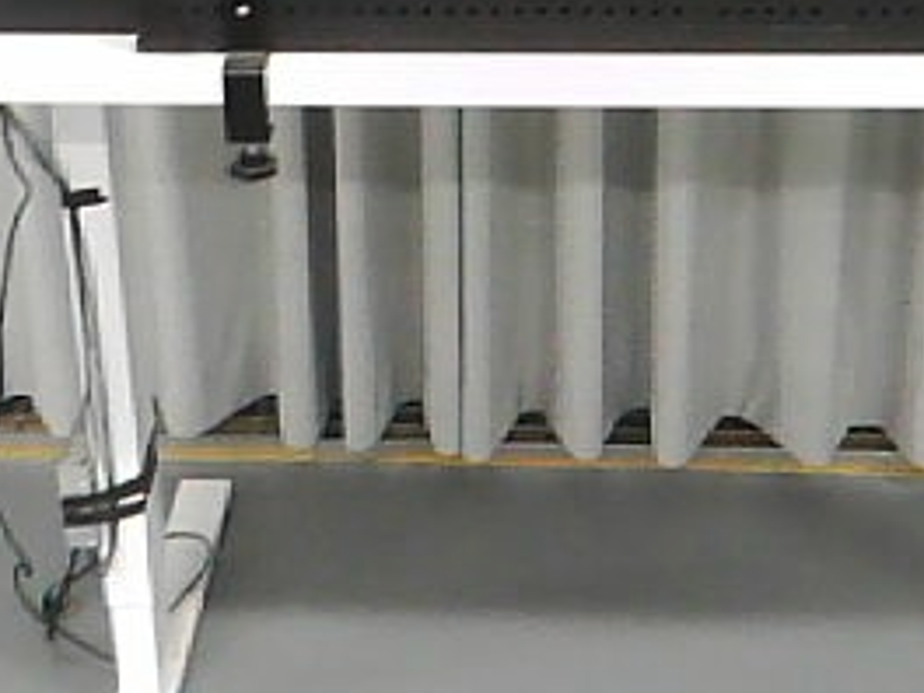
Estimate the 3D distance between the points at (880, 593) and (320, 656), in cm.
65.1
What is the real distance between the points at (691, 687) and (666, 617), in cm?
11.4
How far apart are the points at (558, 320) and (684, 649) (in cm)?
43.4
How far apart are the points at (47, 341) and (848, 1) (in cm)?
133.4
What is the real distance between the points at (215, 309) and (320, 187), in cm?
20.7
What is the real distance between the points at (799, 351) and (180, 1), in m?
1.099
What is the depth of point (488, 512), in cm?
210.1
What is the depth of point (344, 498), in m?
2.084
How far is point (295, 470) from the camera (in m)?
2.121
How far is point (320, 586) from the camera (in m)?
1.955
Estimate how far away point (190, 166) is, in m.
2.041
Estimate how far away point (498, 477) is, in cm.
218.2
